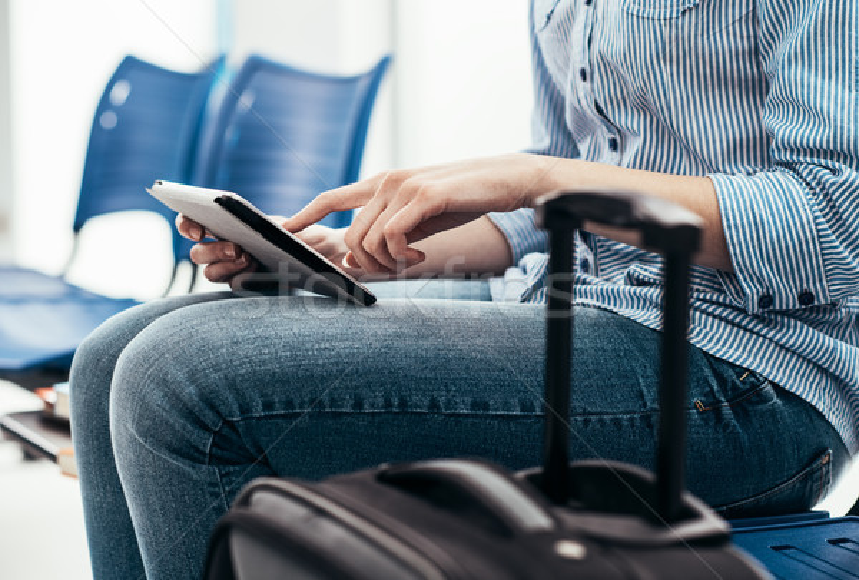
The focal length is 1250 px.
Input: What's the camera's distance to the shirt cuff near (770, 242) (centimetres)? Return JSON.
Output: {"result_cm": 91.6}
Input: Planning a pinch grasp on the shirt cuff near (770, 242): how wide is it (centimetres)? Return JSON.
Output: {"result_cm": 10.2}
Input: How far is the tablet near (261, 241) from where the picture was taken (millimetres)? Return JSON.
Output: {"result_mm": 975}
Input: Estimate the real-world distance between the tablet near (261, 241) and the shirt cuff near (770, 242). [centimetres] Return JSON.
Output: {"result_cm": 38.5}
